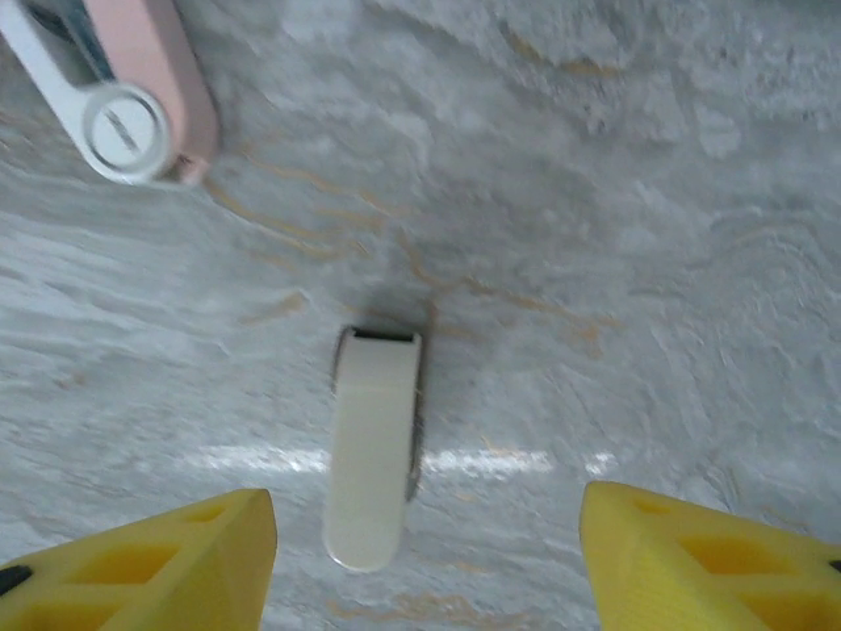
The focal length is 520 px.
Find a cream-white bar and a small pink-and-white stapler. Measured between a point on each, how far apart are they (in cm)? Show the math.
Cream-white bar: at (375, 446), depth ≈ 14.3 cm
Small pink-and-white stapler: at (126, 92), depth ≈ 13.7 cm
Difference across the image ≈ 11.7 cm
Depth difference = 14.3 - 13.7 = 0.6 cm
Total distance = sqrt(difference across the image^2 + depth difference^2) = sqrt(11.7^2 + 0.6^2) = 11.7 cm
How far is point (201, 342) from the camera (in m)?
0.176
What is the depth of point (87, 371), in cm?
18.1
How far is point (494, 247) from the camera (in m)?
0.163
